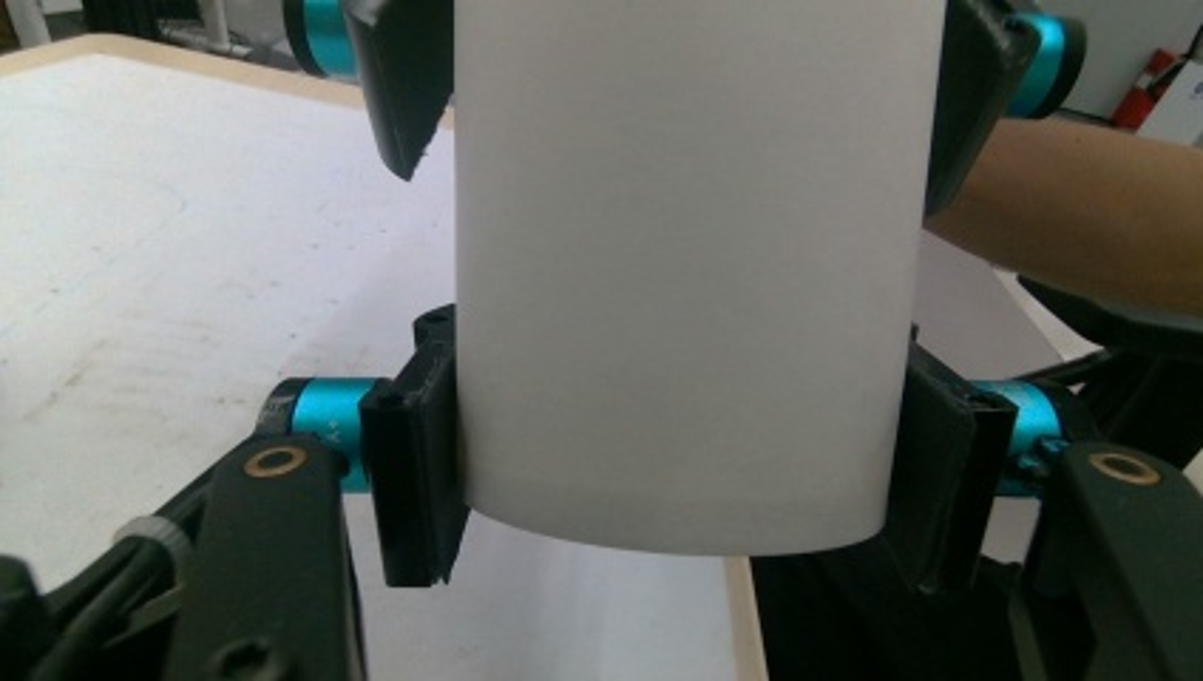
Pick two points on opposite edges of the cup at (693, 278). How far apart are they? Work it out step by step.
True span ≈ 5.8 cm
Edges: (458, 278), (915, 278)
Apparent span = 915 - 458 = 457 px
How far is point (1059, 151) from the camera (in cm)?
28.2
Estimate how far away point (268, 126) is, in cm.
46.3
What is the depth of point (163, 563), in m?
0.06
